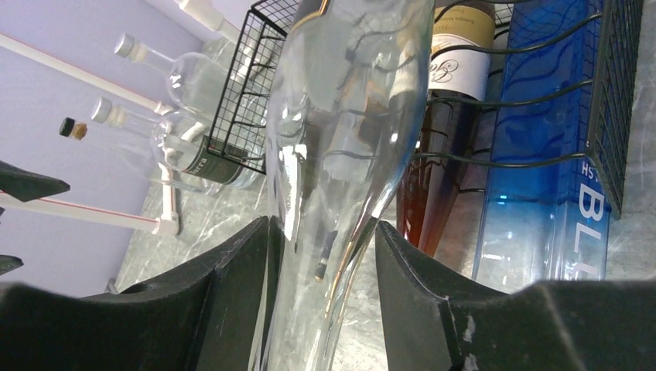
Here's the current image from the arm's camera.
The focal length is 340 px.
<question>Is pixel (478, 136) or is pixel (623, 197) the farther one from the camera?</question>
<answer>pixel (478, 136)</answer>
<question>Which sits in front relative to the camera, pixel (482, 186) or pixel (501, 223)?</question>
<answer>pixel (501, 223)</answer>
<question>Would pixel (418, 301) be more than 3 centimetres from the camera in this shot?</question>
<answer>yes</answer>
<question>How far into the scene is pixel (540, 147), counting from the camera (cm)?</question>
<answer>23.3 centimetres</answer>
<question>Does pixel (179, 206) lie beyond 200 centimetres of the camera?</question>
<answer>no</answer>
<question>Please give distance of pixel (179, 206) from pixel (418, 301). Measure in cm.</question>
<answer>76.7 centimetres</answer>
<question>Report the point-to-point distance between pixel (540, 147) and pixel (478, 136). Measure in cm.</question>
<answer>8.5 centimetres</answer>
